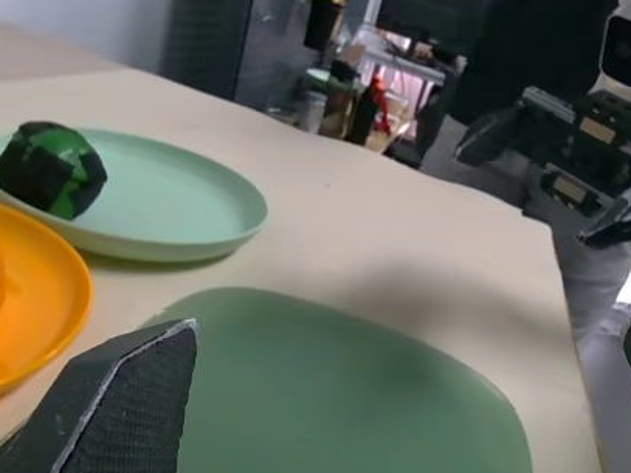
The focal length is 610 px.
The spot at pixel column 335, row 8 — depth?
Options: 294 cm | 148 cm | 208 cm | 105 cm
148 cm
Camera-wise, the spot at pixel column 360, row 414 or the spot at pixel column 213, row 182, which is closer?
Options: the spot at pixel column 213, row 182 | the spot at pixel column 360, row 414
the spot at pixel column 360, row 414
Please compute the straight-line distance between the spot at pixel column 335, row 8 and the spot at pixel column 476, row 360.
Options: 223 cm | 126 cm
126 cm
Say which is more distant from the camera: the spot at pixel column 619, row 168 or the spot at pixel column 344, row 269.
Options: the spot at pixel column 344, row 269 | the spot at pixel column 619, row 168
the spot at pixel column 344, row 269
